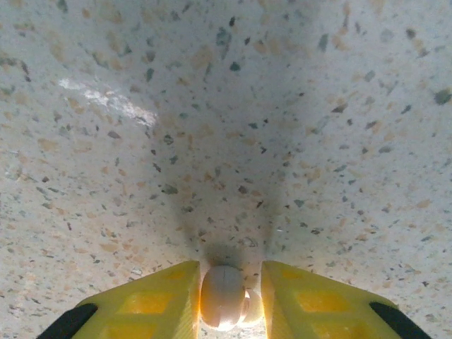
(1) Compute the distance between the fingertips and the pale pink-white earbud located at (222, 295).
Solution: 0.8 cm
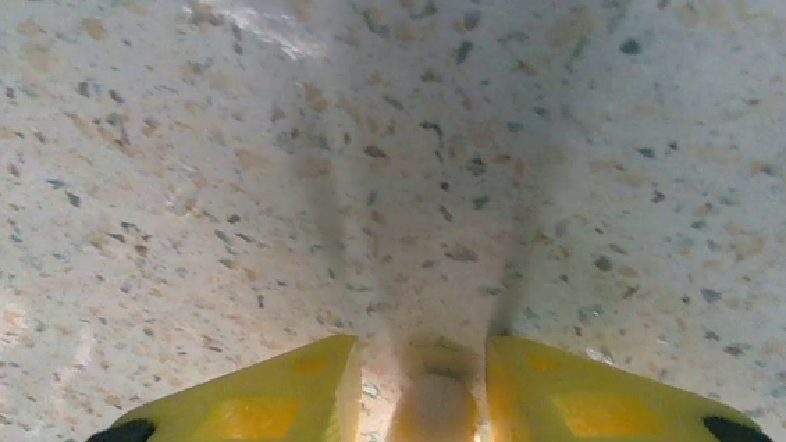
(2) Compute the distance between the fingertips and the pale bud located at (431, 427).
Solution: 1.0 cm
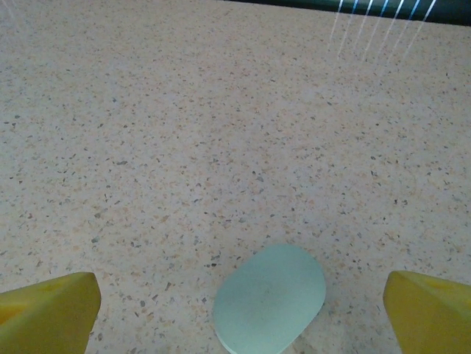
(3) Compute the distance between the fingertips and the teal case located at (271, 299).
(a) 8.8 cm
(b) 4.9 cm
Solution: (b) 4.9 cm
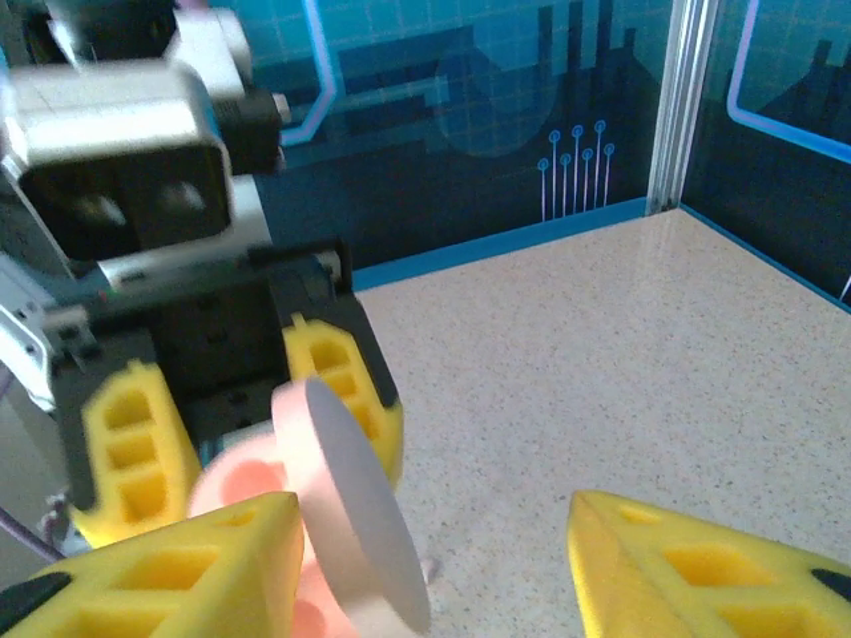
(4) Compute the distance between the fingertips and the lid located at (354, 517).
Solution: 1.5 cm
